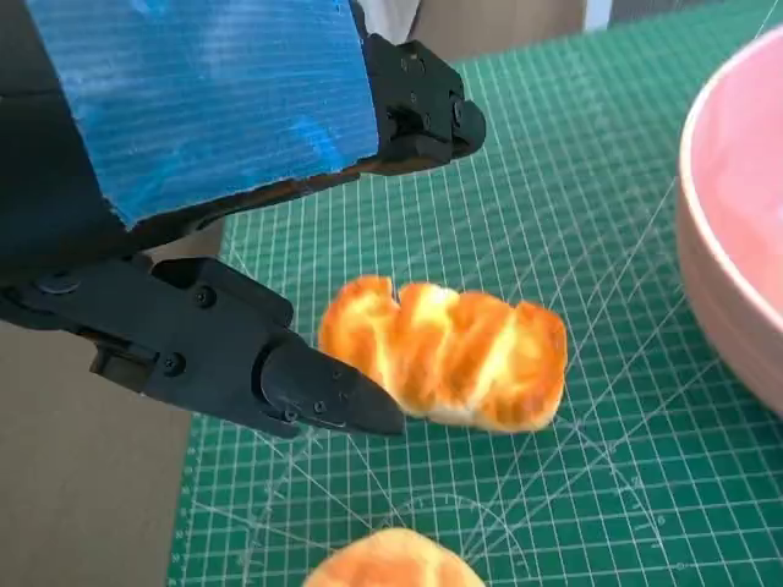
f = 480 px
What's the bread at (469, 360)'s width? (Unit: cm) 5.8 cm
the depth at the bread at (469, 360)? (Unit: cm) 19.7 cm
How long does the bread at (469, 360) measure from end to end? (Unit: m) 0.108 m
